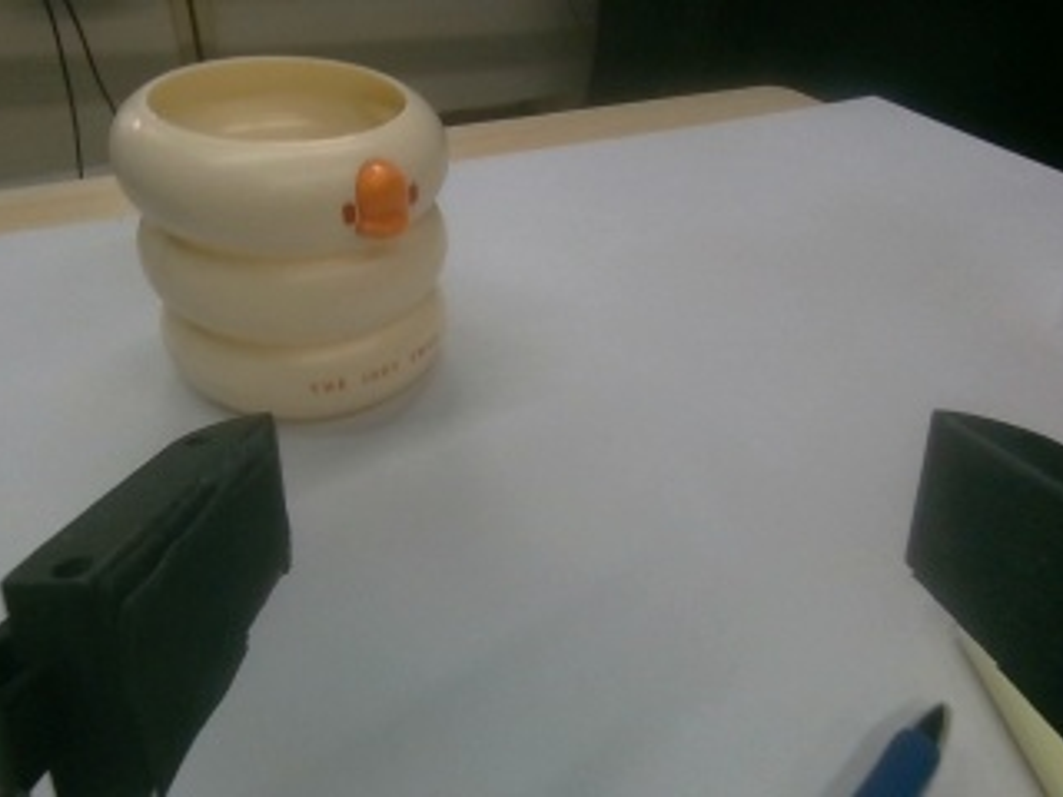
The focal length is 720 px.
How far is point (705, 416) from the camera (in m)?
0.28
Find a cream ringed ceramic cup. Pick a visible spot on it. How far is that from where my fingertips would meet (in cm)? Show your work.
Where the fingertips would meet: pixel (590, 446), depth ~ 11.4 cm
Cream ringed ceramic cup: pixel (280, 234), depth ~ 20.3 cm
Ahead = object depth - fingertip depth = 20.3 - 11.4 = 8.9 cm
Right of the fingertips ~ -8.0 cm
Down from the fingertips ~ -5.4 cm
Straight-line distance = sqrt(ahead**2 + right**2 + down**2) = sqrt(8.9**2 + (-8.0)**2 + (-5.4)**2) = 13.1 cm
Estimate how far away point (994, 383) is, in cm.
31.6
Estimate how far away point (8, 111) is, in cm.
114.2
